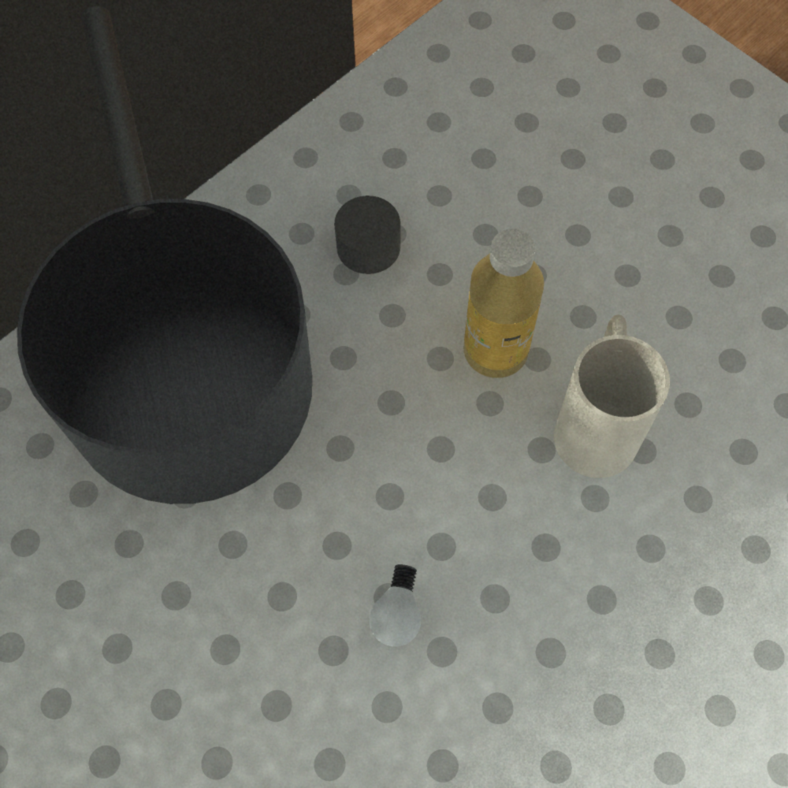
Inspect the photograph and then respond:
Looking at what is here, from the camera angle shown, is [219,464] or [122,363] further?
[122,363]

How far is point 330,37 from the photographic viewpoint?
5.022 ft

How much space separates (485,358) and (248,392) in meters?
0.187

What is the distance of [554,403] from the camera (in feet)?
2.869

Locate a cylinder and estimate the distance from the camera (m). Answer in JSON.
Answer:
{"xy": [367, 234], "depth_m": 0.898}

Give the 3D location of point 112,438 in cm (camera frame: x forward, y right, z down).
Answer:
(86.1, -21.7, 3.4)

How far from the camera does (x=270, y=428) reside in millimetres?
790

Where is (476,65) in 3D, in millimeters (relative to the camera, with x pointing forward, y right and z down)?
(1012, 75, -298)

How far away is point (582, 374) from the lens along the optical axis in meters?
0.810

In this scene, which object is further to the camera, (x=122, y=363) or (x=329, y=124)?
(x=329, y=124)

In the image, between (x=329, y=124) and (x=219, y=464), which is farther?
(x=329, y=124)

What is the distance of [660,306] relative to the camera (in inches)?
35.77

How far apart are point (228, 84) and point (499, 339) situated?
30.20 inches

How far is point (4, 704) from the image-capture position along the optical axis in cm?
78.3

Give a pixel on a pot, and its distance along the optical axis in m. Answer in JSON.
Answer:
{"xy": [166, 330], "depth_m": 0.899}

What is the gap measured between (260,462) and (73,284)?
0.196m

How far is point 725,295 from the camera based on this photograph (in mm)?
912

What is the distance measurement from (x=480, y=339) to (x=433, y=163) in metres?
0.209

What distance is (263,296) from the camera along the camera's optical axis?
2.962ft
